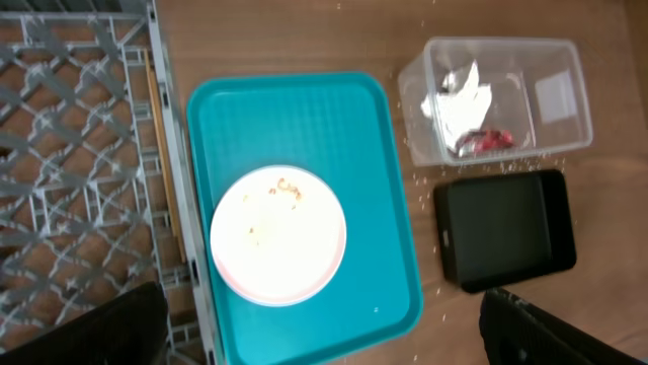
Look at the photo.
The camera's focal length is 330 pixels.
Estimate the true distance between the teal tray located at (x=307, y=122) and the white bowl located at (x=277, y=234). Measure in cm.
That's roughly 17.3 centimetres.
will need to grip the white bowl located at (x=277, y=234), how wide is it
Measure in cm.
Best guess: 18.8 centimetres.
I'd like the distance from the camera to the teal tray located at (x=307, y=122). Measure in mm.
I'd estimate 500 millimetres.
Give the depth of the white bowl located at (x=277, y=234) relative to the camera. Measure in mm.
460 millimetres from the camera.
